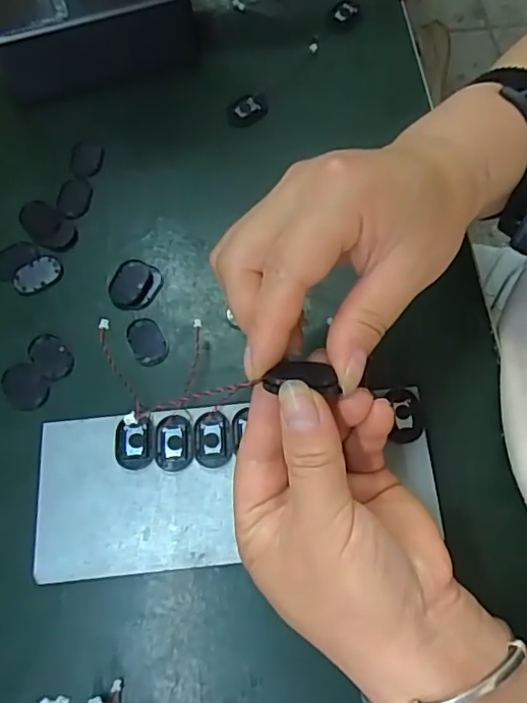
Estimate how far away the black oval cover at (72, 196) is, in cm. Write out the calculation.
Opposite edges: (74, 178), (74, 219)
Physical size: about 2.5 cm
Size in the image = 219 - 178 = 41 px
Focal length: about 570 px
Depth = focal length * physical size / size in the image = 570 * 2.5 / 41 = 34.8 cm
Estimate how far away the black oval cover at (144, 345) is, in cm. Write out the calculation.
Opposite edges: (137, 318), (158, 364)
Physical size: about 2.8 cm
Size in the image = sqrt((158 - 137)^2 + (364 - 318)^2) = 51 px
Depth = focal length * physical size / size in the image = 570 * 2.8 / 51 = 31.3 cm
